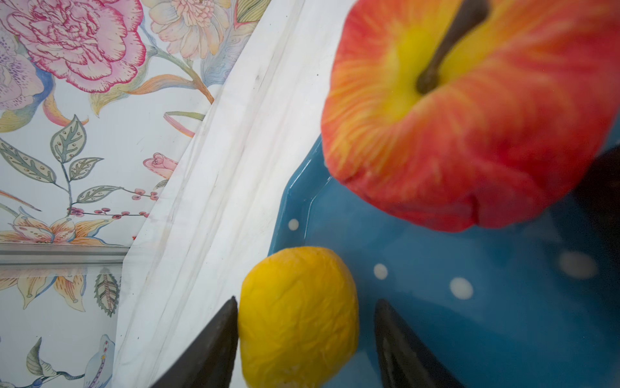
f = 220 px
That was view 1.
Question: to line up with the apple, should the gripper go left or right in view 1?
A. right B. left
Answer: A

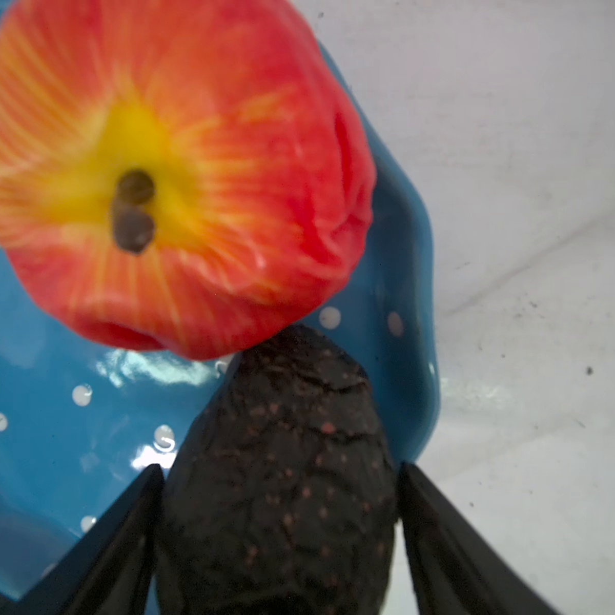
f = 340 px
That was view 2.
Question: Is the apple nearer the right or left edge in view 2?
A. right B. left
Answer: B

